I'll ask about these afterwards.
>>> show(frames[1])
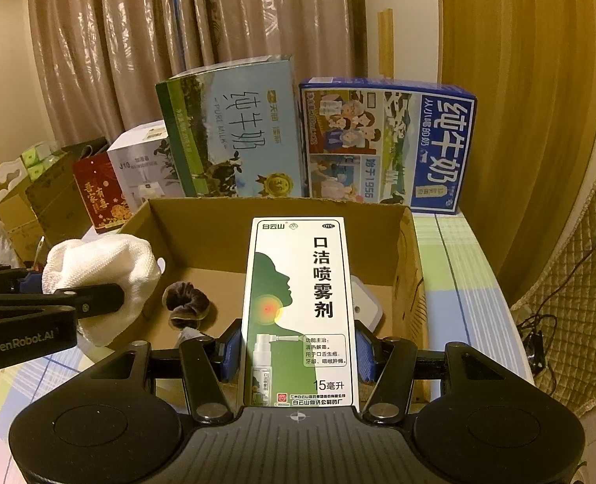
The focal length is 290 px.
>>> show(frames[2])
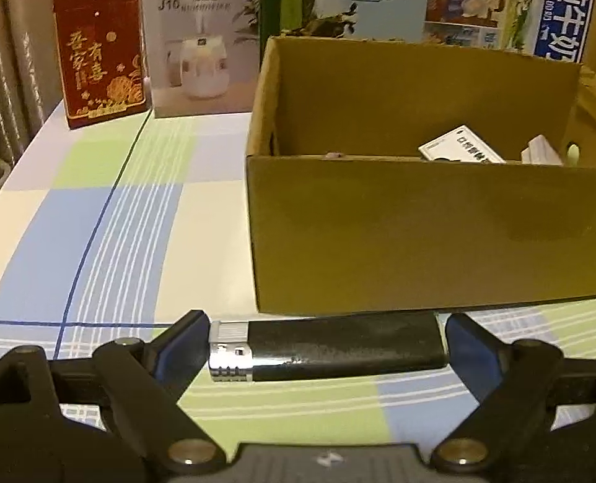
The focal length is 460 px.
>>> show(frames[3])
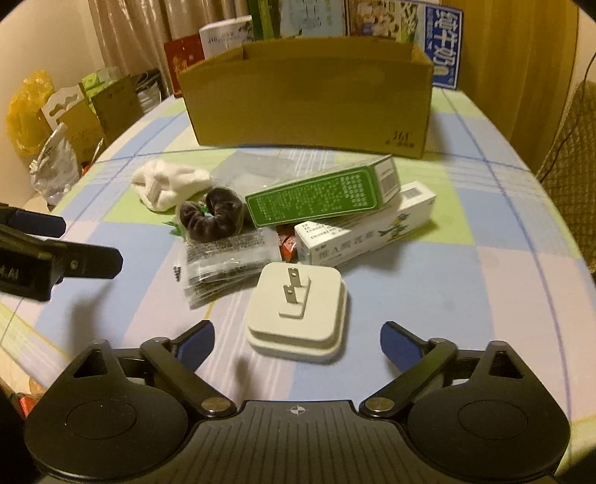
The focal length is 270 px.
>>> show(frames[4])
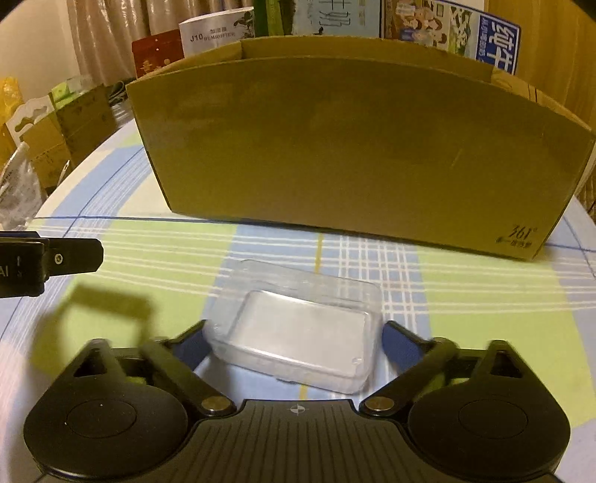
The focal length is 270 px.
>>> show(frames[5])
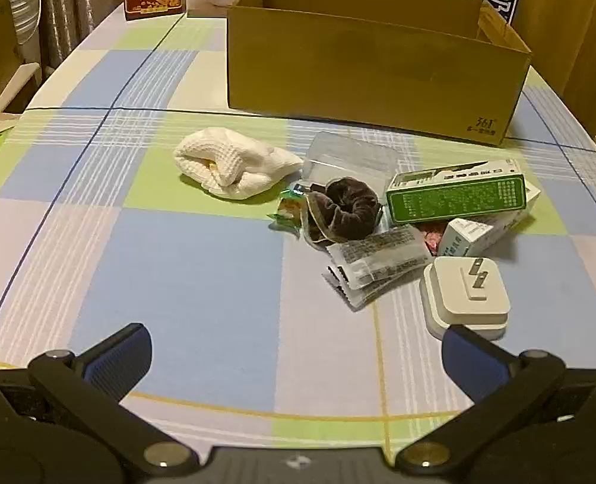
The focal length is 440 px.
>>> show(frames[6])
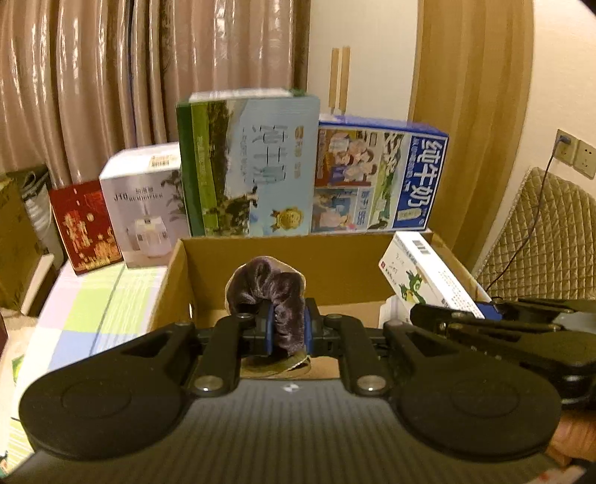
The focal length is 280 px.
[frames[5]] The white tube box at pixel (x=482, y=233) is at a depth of 330 millimetres.
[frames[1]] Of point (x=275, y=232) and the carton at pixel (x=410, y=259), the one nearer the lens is point (x=275, y=232).
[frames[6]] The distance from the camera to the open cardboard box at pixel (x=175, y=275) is 266 millimetres.
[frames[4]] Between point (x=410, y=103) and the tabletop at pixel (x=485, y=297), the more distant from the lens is the tabletop at pixel (x=485, y=297).
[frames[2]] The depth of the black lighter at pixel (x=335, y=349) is 140 millimetres.
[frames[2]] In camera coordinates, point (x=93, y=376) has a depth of 89 millimetres.
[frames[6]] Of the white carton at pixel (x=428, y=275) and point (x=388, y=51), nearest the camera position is the white carton at pixel (x=428, y=275).
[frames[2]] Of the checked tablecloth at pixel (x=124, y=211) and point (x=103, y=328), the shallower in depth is point (x=103, y=328).
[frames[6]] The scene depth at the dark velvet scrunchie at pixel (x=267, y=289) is 149 millimetres.
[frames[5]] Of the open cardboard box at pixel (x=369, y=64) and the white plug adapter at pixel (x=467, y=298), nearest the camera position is the white plug adapter.
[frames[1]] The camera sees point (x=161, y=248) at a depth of 389 millimetres.
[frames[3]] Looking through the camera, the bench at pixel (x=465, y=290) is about 195 millimetres away.
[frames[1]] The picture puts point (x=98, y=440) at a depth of 37 millimetres.
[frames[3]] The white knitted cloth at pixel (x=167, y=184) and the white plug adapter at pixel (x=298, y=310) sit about 207 millimetres from each other.
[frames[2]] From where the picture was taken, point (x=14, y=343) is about 283 millimetres away.
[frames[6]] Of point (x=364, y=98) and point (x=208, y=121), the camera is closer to point (x=208, y=121).
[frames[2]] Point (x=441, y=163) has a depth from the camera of 229 millimetres.
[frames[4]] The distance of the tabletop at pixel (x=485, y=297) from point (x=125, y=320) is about 251 millimetres.
